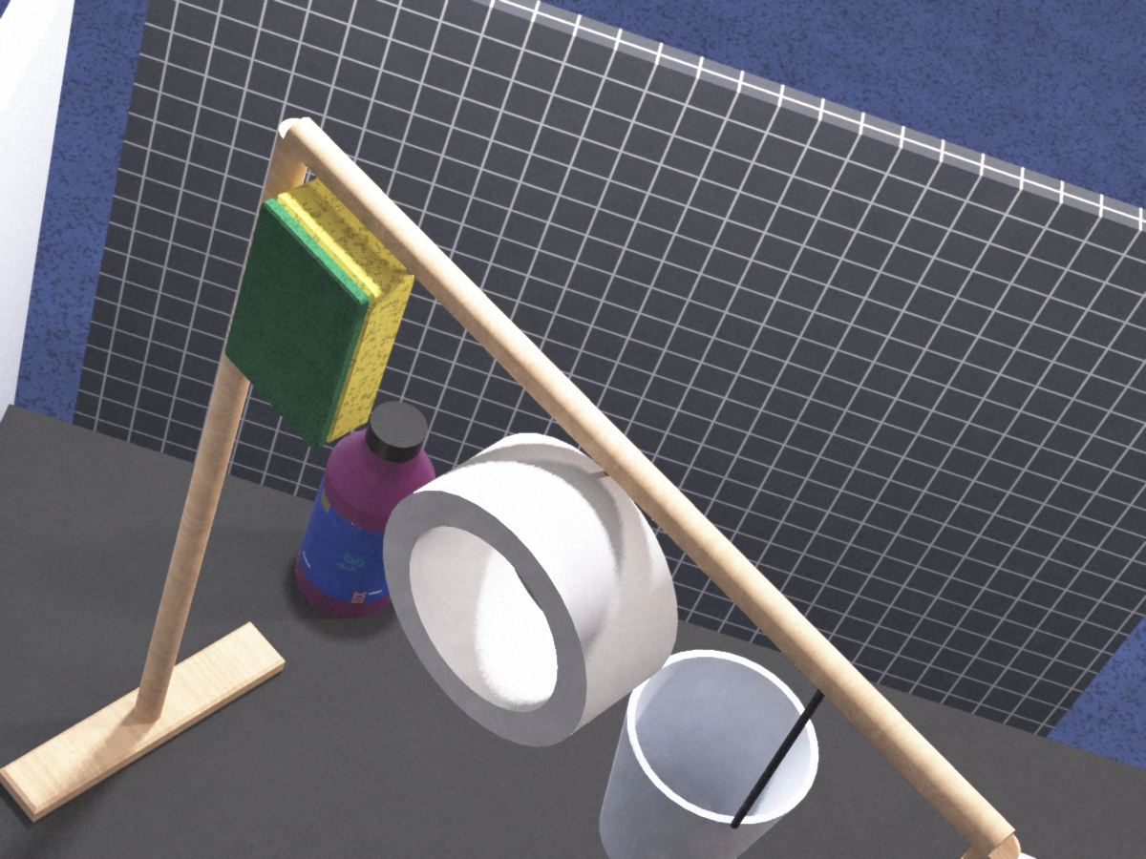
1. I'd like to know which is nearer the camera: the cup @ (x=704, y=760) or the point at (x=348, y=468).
cup @ (x=704, y=760)
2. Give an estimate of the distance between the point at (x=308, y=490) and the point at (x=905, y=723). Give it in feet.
3.4
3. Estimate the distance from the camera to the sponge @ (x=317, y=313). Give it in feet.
2.9
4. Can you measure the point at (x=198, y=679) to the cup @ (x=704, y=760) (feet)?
1.2
